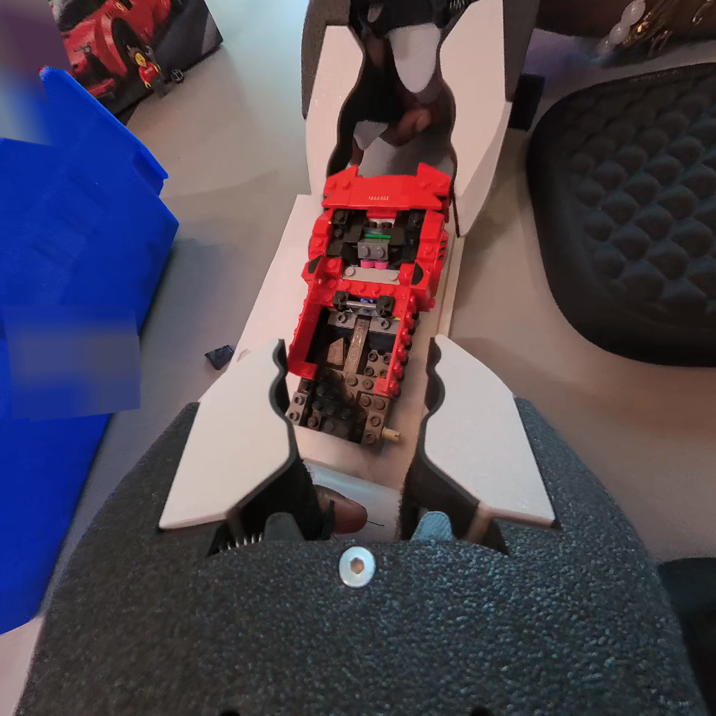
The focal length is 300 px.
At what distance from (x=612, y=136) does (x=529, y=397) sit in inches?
6.08

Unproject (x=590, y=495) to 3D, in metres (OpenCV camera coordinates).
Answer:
(0.049, 0.029, 0.064)

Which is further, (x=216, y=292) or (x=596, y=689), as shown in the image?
(x=216, y=292)

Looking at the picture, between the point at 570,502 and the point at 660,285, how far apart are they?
12.7cm

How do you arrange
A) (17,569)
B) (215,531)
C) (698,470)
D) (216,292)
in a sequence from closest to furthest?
(215,531)
(698,470)
(17,569)
(216,292)

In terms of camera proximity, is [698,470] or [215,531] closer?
[215,531]

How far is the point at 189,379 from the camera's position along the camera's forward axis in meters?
0.193

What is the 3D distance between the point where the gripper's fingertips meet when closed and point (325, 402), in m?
0.035

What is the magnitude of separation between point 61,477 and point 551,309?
279 millimetres

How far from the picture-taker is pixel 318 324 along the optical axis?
0.162 meters

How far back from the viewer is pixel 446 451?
0.074 meters

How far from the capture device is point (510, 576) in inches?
1.90

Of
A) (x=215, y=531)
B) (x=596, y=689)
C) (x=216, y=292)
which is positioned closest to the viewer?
(x=596, y=689)

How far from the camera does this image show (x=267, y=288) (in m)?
0.208

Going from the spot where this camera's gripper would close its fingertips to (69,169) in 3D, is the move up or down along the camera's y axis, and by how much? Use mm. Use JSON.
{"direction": "up", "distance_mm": 94}

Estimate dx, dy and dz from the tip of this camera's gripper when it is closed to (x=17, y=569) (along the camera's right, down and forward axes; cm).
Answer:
(-16.6, 11.2, 0.2)

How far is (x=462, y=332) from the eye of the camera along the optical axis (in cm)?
16.3

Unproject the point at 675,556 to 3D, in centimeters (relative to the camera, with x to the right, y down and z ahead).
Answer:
(11.6, 7.2, 11.0)

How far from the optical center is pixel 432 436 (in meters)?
0.078

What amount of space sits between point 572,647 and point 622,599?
0.052 ft

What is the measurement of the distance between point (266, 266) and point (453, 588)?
21.4 cm

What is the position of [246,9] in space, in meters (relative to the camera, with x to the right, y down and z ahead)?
(-0.155, -0.483, 0.417)

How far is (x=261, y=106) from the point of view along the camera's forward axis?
307mm

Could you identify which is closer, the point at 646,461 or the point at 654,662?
the point at 654,662

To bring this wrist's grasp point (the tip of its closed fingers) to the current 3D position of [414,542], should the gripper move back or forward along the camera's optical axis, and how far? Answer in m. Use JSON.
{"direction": "back", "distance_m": 0.091}

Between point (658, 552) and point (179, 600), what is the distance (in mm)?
157

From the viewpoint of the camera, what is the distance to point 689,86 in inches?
6.54
